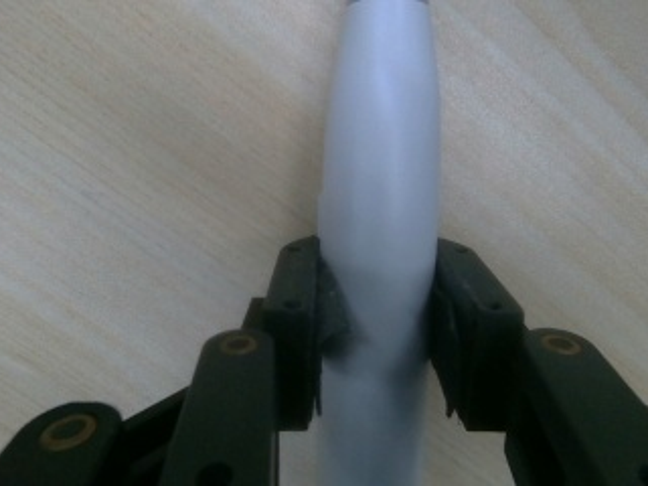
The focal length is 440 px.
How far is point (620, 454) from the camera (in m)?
0.05
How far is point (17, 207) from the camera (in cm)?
11.1
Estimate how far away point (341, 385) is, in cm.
9.2
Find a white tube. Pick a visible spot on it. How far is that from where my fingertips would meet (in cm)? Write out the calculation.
Where the fingertips would meet: pixel (366, 268), depth ≈ 11.2 cm
White tube: pixel (377, 217), depth ≈ 8.4 cm
Forward = object depth - fingertip depth = 8.4 - 11.2 = -2.8 cm
Right of the fingertips ≈ 0.0 cm
Down from the fingertips ≈ -1.1 cm
Total distance = √(forward² + right² + down²) = √((-2.8)² + 0.0² + (-1.1)²) = 3.0 cm
